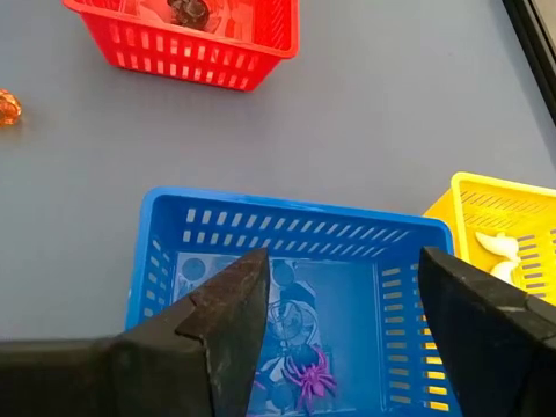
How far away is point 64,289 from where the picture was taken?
0.19 meters

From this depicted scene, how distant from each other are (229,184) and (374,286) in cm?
10.9

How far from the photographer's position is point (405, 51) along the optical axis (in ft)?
1.03

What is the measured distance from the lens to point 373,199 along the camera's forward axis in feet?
0.84

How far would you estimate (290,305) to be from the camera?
0.701 feet

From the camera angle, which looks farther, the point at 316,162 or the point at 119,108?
the point at 316,162

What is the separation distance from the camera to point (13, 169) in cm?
19.8

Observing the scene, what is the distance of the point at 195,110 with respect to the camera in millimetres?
238

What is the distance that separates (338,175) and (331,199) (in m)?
0.02

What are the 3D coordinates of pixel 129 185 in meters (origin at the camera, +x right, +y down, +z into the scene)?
(-0.081, -0.012, 0.212)

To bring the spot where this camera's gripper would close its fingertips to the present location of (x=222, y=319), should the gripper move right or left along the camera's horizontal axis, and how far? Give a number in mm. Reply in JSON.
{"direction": "left", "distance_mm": 29}

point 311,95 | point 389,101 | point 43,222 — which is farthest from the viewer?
point 389,101

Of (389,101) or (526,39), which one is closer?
(389,101)

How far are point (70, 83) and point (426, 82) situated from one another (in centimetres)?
26.1

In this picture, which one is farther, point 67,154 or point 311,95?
point 311,95

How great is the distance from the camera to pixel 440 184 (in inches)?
10.91

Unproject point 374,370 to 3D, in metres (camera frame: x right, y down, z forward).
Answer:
(0.056, 0.094, 0.214)

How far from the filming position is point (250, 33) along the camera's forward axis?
0.27 metres

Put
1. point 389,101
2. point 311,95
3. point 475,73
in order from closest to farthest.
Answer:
point 311,95 < point 389,101 < point 475,73

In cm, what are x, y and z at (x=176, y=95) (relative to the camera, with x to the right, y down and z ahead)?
(-6.2, -7.0, 23.8)

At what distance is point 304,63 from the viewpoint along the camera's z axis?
276mm

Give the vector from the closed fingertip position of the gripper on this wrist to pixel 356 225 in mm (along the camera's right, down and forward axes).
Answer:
(21, -10, 81)

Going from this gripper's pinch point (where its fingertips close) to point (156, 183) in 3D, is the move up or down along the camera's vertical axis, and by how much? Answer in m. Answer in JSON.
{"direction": "up", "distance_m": 0.032}

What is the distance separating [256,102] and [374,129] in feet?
0.29

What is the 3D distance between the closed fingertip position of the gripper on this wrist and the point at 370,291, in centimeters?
13.3

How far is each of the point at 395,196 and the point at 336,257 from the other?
72mm
